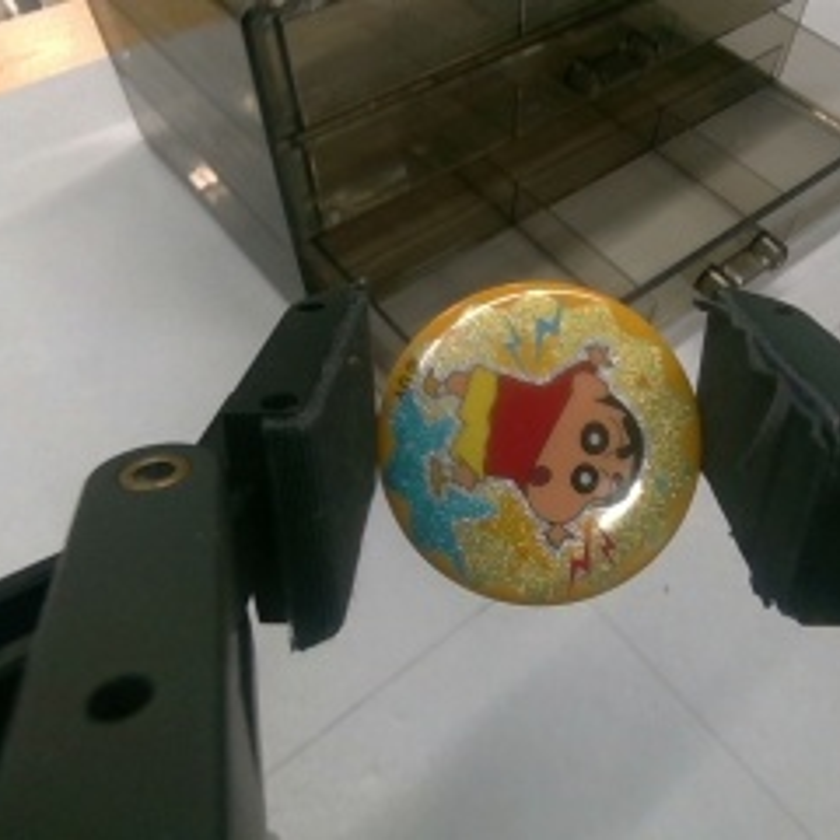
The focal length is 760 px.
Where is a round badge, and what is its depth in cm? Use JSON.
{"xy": [540, 407], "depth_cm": 9.7}
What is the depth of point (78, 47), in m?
0.37
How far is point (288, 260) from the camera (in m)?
0.22
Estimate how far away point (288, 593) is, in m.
0.09
